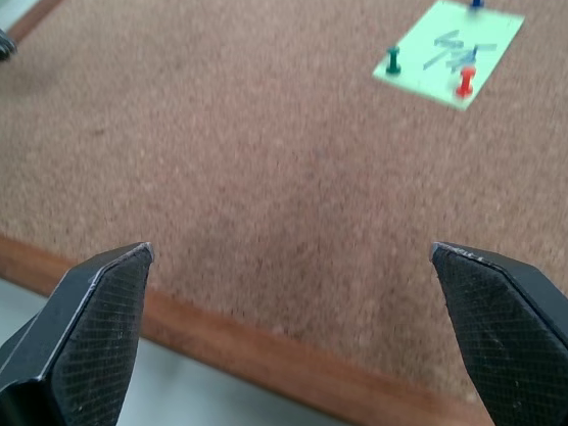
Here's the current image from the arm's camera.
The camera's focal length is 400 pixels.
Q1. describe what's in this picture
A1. A wood-framed corkboard with a light green note held by colored pushpins, seen between two dark gripper fingers.

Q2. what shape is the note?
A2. roughly rectangular

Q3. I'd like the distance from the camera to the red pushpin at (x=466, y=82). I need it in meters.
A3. Approximately 0.202 metres.

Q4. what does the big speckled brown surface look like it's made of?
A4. cork

